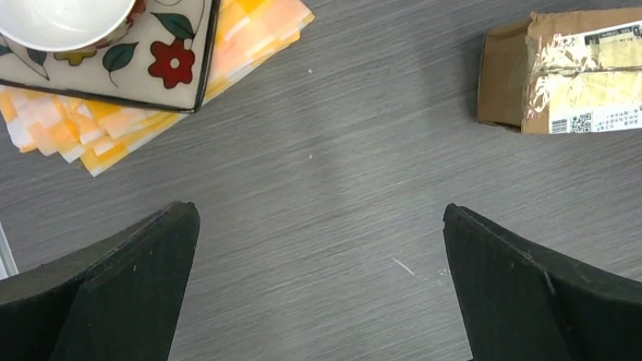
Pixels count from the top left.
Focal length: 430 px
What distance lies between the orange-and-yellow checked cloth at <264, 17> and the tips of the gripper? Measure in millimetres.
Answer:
Around 231 mm
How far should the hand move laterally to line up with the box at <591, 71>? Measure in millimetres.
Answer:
174 mm right
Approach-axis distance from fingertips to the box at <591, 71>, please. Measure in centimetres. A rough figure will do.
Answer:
Around 13 cm
